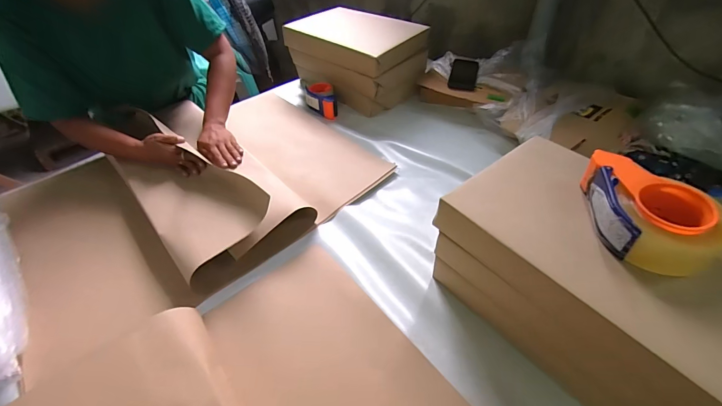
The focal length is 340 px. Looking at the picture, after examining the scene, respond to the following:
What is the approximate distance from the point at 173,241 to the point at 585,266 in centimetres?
67.5

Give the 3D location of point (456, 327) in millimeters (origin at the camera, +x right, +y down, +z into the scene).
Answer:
(160, 208, 558)

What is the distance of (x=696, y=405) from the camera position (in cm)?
32.8

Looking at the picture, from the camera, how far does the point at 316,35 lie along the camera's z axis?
1048mm

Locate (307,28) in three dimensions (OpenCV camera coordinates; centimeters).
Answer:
(-17.1, -55.6, 107.6)

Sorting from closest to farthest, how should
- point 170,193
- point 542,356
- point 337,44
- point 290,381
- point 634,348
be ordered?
point 634,348
point 542,356
point 290,381
point 170,193
point 337,44

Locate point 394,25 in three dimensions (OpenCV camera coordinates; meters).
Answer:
(0.105, -0.557, 1.053)

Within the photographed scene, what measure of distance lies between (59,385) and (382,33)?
1048 millimetres

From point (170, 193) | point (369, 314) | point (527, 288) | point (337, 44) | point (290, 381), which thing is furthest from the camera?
point (337, 44)

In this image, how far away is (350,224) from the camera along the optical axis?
738 mm

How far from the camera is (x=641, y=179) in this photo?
0.417 meters

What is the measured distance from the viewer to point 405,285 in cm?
62.2

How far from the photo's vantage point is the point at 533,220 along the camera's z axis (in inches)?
18.24

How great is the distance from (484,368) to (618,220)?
0.284 m

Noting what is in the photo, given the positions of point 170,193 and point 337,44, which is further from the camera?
point 337,44

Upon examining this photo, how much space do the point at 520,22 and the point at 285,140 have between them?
871 millimetres

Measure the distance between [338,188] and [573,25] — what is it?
87.0 centimetres

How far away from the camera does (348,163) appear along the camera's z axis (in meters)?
0.886

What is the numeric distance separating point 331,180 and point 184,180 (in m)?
0.331

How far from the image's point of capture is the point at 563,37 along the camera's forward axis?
103.1cm

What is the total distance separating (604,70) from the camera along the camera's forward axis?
0.984 m

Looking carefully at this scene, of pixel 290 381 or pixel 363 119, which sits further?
pixel 363 119

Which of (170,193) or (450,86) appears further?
(450,86)
